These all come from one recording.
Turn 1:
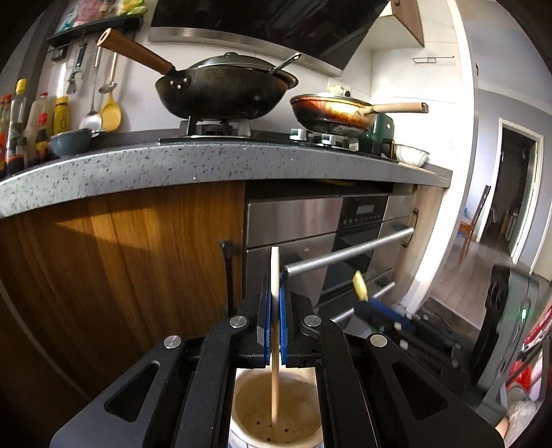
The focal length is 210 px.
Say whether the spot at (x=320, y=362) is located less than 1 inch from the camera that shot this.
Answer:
no
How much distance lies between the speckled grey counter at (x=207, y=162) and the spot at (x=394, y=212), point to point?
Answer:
Somewhere around 21 inches.
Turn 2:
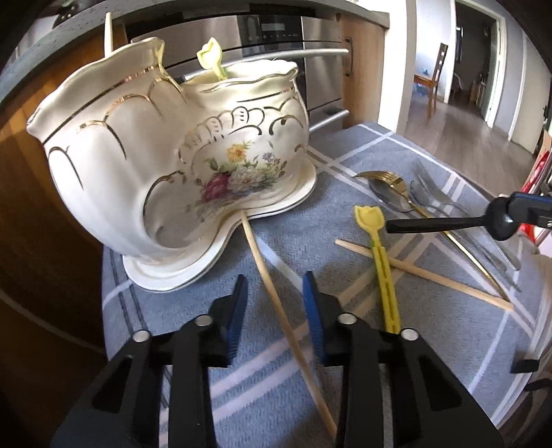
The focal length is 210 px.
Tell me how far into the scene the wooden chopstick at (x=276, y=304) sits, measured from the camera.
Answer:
Depth: 5 inches.
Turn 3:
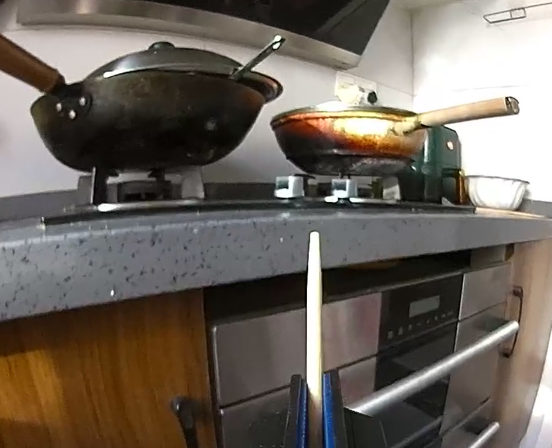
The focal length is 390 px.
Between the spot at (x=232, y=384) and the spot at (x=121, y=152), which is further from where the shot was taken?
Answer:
The spot at (x=121, y=152), I'd say.
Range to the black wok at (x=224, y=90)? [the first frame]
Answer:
The camera is 14 inches from the black wok at (x=224, y=90).
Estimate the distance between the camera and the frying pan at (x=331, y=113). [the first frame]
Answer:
It's 22 inches away.
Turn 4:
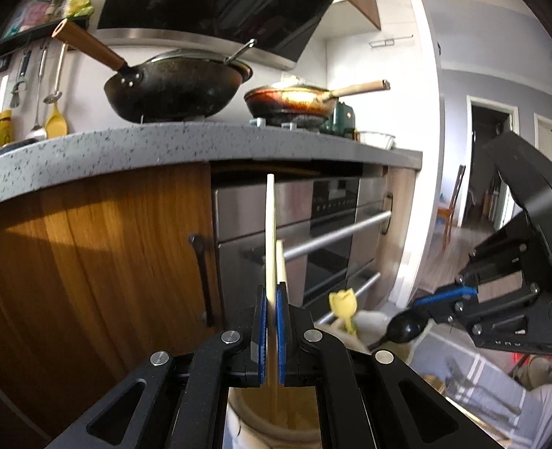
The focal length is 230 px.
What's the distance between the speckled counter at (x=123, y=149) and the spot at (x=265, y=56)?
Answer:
The distance is about 36 inches.
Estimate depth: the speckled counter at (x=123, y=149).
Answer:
Around 7 inches.
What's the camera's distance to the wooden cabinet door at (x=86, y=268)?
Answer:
It's roughly 7 inches from the lens.
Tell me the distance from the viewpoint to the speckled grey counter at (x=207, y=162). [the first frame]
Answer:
I'd say 9 inches.
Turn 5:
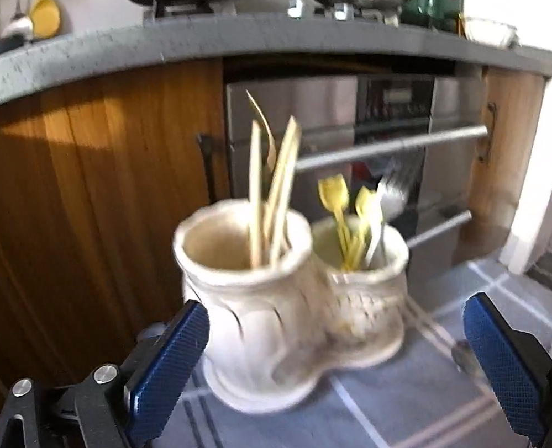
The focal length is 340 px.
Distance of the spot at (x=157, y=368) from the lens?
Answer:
3 inches from the camera.
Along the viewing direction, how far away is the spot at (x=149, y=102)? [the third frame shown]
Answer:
Approximately 16 inches.
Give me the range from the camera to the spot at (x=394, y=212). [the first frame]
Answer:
The camera is 21 inches from the spot at (x=394, y=212).
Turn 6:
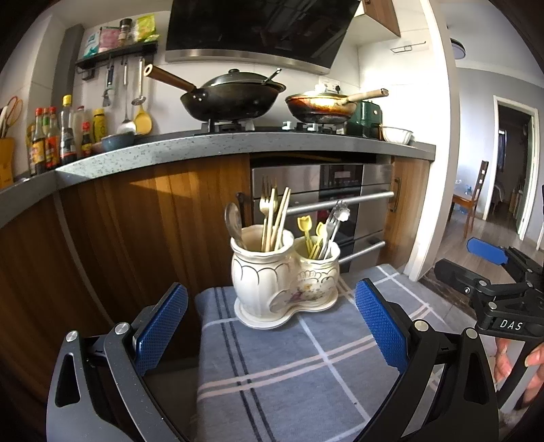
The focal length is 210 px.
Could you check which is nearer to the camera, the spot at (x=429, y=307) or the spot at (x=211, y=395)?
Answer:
The spot at (x=211, y=395) is closer.
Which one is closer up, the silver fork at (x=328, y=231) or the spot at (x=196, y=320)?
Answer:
Closer: the silver fork at (x=328, y=231)
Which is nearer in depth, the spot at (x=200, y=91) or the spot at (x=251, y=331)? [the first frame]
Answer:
That's the spot at (x=251, y=331).
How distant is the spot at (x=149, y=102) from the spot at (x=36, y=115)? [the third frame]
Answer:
Roughly 7 inches.
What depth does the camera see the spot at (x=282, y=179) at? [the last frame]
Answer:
Approximately 20 inches.
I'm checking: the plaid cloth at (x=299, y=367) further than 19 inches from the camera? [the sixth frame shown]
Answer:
no
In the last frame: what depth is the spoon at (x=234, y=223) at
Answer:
11 inches from the camera.
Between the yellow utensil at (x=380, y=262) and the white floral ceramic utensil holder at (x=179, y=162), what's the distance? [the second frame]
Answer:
About 6 inches, straight-line.
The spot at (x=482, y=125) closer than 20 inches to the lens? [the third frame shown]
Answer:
no
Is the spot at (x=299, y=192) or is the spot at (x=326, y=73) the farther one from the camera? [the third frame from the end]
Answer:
The spot at (x=326, y=73) is farther.
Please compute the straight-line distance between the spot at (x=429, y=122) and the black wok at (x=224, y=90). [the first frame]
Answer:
I get 40 inches.
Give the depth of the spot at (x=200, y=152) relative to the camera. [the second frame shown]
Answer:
The camera is 4 inches from the spot at (x=200, y=152).
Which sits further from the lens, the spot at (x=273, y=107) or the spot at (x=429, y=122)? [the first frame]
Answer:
Farther: the spot at (x=429, y=122)
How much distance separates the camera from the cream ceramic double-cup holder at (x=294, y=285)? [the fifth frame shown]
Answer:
Its depth is about 8 inches.
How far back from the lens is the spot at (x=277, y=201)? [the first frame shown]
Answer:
Estimated at 13 inches.
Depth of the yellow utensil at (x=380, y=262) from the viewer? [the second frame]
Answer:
About 5 inches from the camera.
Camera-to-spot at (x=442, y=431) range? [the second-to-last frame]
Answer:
Looks like 8 inches.
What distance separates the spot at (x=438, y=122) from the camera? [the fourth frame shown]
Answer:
About 31 inches from the camera.
